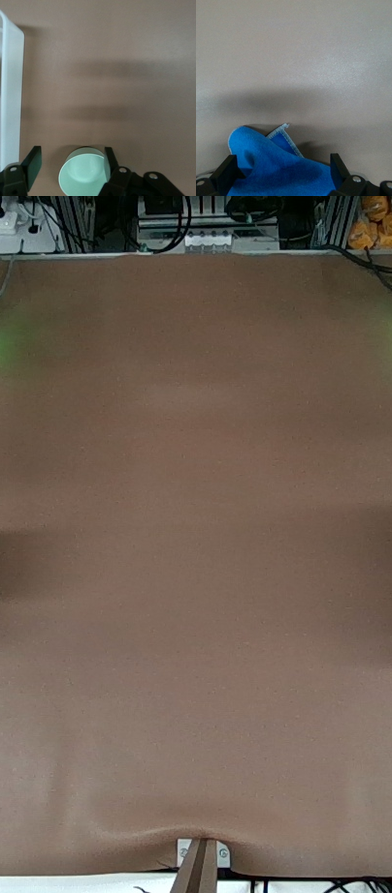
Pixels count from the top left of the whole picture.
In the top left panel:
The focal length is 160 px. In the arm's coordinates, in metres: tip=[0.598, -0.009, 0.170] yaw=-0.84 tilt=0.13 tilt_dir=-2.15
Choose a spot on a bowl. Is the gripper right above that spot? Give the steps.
Bowl: pixel (83, 175)
Where the gripper would land: (74, 112)
Offset right in the image ≈ 0.017 m
Offset up in the image ≈ -0.158 m
Image right, in the arm's axes = (cos(yaw), sin(yaw)) = (cos(-0.84), sin(-0.84)) = (0.667, -0.745)
Image up, in the arm's axes = (-sin(yaw), cos(yaw)) = (0.745, 0.667)
Move = offset right · image right + offset up · image up = 0.017 · (0.667, -0.745) + (-0.158) · (0.745, 0.667) = (-0.106, -0.118) m
Target = tip + move = (0.598, -0.009) + (-0.106, -0.118) = (0.492, -0.127) m
Length of the move = √((-0.106)² + (-0.118)²) = 0.159 m
Lined up (within 0.02 m)? 0.159 ≥ 0.02, so no
